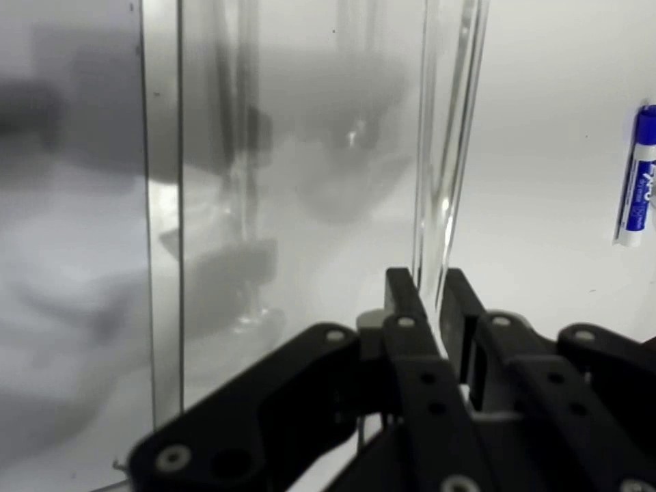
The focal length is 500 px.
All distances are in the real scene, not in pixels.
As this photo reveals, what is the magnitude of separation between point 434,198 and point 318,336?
18.7 centimetres

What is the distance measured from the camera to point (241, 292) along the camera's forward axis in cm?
23.5

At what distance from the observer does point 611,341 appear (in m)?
0.12

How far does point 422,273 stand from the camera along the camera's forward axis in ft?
1.00

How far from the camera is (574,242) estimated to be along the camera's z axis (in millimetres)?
397

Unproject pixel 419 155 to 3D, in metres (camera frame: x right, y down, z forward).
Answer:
(0.049, -0.049, 0.270)

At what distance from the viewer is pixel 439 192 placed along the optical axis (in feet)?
0.94

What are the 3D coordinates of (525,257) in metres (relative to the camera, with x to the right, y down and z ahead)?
(0.145, 0.009, 0.367)

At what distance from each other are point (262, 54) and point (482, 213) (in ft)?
0.59

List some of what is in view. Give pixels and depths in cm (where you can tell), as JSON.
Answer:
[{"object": "clear ladle", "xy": [443, 137]}, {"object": "blue-and-white marker", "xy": [639, 178], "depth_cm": 39.7}]

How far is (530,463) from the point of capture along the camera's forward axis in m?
0.09

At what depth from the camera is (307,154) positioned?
9.04 inches

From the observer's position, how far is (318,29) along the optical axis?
0.21 meters

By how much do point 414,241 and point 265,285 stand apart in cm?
9.7

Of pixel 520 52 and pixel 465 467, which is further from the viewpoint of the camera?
pixel 520 52

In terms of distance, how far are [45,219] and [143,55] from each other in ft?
0.22

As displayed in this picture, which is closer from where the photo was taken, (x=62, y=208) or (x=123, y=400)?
(x=62, y=208)

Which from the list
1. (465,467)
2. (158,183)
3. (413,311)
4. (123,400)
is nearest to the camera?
(465,467)
